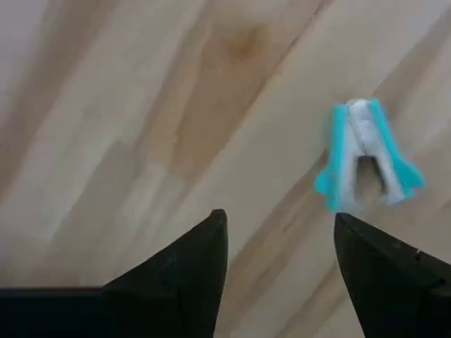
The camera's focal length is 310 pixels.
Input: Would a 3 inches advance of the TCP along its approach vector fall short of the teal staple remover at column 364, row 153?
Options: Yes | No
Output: No
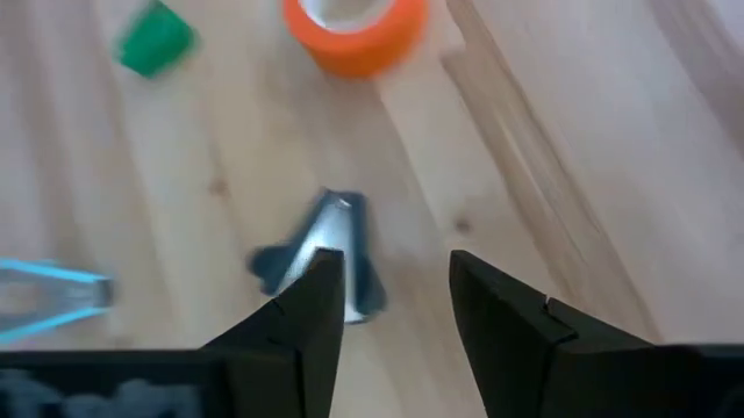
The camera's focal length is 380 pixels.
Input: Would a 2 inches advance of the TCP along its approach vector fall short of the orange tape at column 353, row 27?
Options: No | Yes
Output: Yes
